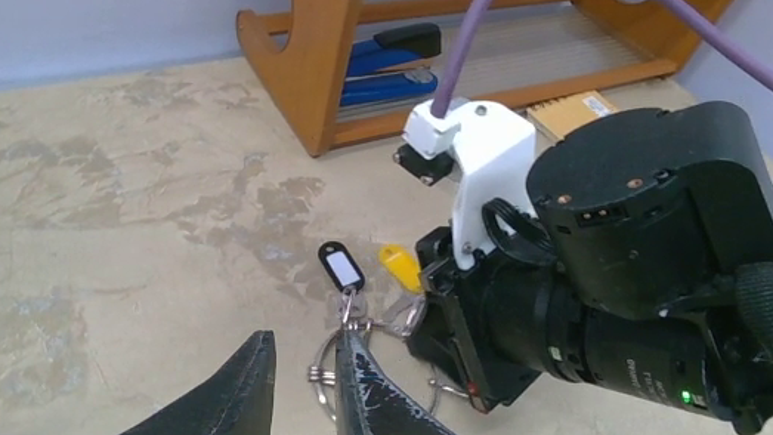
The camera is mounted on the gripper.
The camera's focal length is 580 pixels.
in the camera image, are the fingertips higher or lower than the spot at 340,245 lower
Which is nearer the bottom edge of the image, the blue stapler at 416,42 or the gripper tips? the gripper tips
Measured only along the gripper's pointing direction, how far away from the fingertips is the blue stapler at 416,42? ~418 mm
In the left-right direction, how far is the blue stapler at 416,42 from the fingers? right by 85 mm
